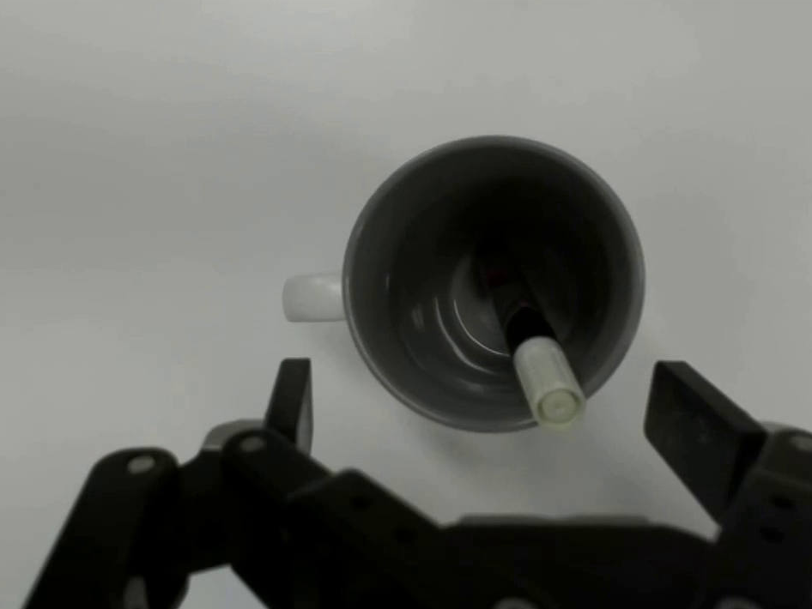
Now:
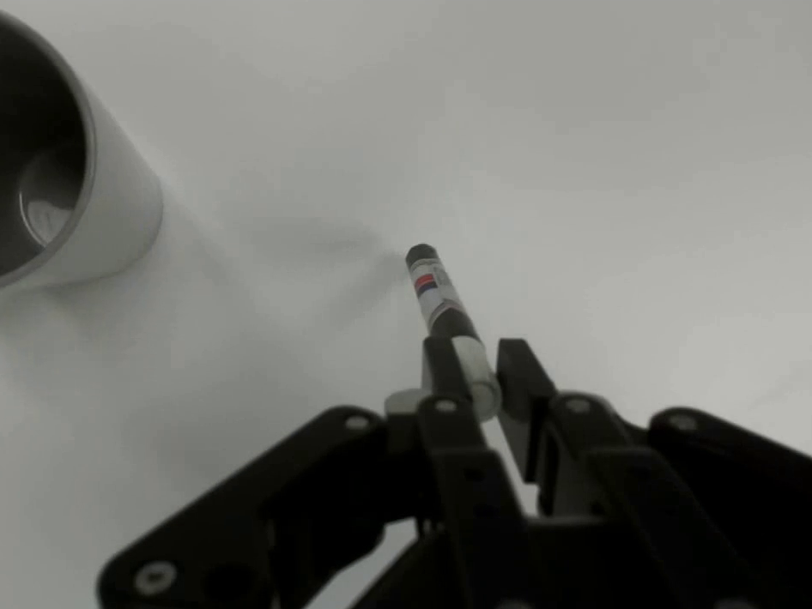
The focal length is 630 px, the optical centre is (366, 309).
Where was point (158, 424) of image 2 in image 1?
[548, 493]
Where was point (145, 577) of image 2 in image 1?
on the gripper
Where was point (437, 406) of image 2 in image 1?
on the gripper
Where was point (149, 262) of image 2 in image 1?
hidden
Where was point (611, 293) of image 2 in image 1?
out of view
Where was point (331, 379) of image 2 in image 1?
hidden
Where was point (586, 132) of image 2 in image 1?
out of view
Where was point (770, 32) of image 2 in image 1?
out of view
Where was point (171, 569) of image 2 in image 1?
on the gripper
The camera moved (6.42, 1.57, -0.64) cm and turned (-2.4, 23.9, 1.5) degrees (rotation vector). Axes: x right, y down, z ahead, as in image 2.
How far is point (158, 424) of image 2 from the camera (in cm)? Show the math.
Match in image 1: (548, 493)
Lens distortion: small
Without the rotation = (548, 493) rotated by (2.4, -23.9, -1.5) degrees = (284, 458)
Parallax in x = 284 - 158 = 126 px
Pixels from centre = 284 - 366 = -82 px
Depth = (focal length * move right - pixels from centre * move ahead) / parallax = (630 * 6.42 - (-82) * (-0.64)) / 126 = (4044.6 - 52.48) / 126 = 3992.12 / 126 = 31.7 cm
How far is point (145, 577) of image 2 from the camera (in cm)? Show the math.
Match in image 1: it moves with the camera, so can't triangulate
Depth ~ 8.3 cm
